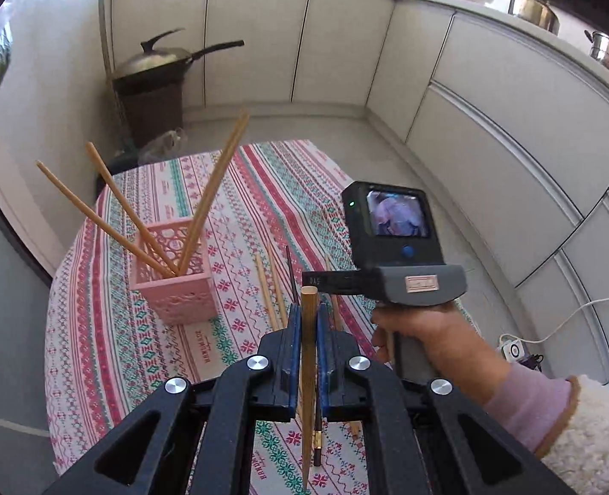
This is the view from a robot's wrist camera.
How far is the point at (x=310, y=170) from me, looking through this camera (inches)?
19.0 in

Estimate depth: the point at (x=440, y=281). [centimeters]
17.6 cm

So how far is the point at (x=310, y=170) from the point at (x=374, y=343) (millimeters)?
350 mm

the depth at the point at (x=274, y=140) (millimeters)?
1038 mm

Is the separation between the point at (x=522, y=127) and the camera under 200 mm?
no

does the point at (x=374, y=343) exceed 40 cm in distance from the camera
no

